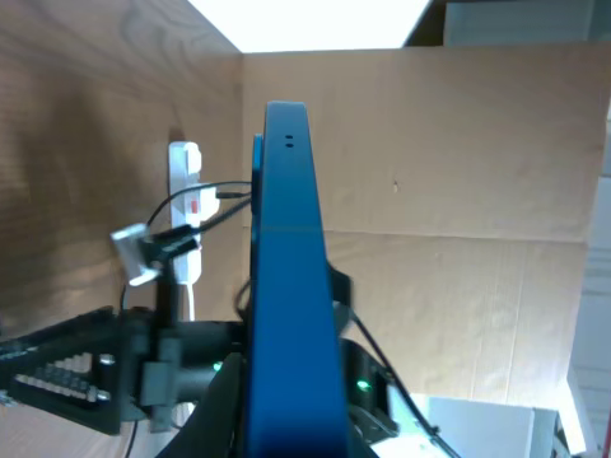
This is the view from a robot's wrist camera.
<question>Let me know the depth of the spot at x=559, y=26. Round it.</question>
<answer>About 2.71m.</answer>
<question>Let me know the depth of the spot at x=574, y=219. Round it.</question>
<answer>About 0.91m.</answer>
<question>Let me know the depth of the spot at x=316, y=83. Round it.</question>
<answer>About 0.93m.</answer>
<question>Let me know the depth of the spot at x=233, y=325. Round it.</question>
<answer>About 0.31m.</answer>
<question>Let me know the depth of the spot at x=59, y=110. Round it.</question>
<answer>About 0.33m.</answer>
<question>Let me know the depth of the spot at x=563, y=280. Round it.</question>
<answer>About 0.94m.</answer>
